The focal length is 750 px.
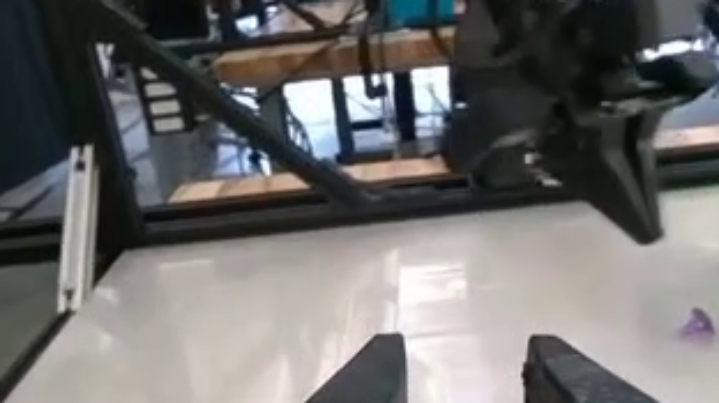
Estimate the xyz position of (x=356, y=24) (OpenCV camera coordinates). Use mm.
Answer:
(-4, -412, 1786)

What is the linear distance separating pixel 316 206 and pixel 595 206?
0.338 metres

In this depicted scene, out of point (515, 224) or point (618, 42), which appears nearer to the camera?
point (618, 42)

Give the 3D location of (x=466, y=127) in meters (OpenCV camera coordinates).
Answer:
(0.056, -0.038, 0.389)

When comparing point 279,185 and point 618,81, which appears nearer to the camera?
point 618,81

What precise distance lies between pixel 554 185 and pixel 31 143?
11.501 ft

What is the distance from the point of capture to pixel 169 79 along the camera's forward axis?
0.663 metres

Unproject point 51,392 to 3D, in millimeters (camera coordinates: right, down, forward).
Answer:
(-201, 126, 496)

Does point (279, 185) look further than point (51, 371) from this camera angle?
Yes

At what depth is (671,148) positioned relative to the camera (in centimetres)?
73.0

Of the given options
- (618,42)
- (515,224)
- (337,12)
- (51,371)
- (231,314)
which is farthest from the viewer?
(337,12)

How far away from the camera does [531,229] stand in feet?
2.089

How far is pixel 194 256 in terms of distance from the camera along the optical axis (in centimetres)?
68.2

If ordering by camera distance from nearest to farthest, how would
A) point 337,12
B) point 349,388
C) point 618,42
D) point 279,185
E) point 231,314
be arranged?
point 349,388, point 618,42, point 231,314, point 279,185, point 337,12

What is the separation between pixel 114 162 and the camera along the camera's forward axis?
2.253 ft

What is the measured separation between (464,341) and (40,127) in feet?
12.109

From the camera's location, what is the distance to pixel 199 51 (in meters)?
1.766

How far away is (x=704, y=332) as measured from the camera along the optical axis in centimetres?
44.9

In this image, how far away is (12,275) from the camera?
71.0cm

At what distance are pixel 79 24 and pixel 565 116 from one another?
435 millimetres

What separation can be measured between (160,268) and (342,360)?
0.829 feet

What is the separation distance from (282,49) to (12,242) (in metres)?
1.062

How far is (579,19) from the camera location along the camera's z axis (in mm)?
400
